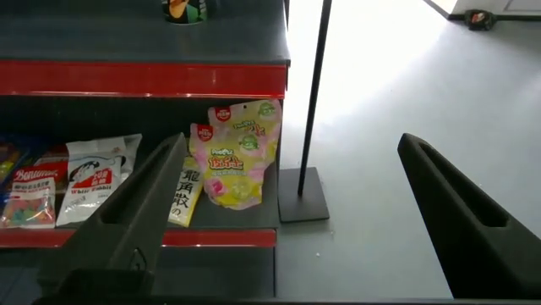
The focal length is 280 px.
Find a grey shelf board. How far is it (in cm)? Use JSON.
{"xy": [113, 30], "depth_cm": 39.7}
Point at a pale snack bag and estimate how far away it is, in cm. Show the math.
Location: (228, 151)
Endpoints: (198, 164), (263, 172)
Apparent size = √((263 − 198)² + (172 − 164)²) = 65 px
Actual size ≈ 15.0 cm
Depth = focal length × actual size / apparent size = 280 × 15.0 / 65 = 64.6 cm
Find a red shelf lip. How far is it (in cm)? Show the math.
Location: (128, 80)
Endpoints: (143, 63), (143, 97)
Apparent size = 97 − 63 = 34 px
Actual size ≈ 4.1 cm
Depth = focal length × actual size / apparent size = 280 × 4.1 / 34 = 33.8 cm
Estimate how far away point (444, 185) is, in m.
0.091
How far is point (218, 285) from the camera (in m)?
0.953
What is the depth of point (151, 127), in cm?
82.2
